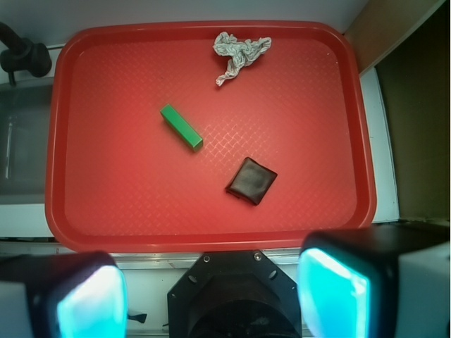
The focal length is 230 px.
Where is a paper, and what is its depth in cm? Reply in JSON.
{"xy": [240, 53], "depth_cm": 30.4}
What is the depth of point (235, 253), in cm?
27.5
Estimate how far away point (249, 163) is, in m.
0.284
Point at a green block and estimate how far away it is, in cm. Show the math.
Pixel: (181, 127)
Endpoints: (163, 107), (199, 146)
Size in the image = sqrt((199 - 163)^2 + (146 - 107)^2) = 53 px
True size ≈ 6.6 cm
Depth = focal length * true size / size in the image = 230 * 6.6 / 53 = 28.6 cm
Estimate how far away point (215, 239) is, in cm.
28.4
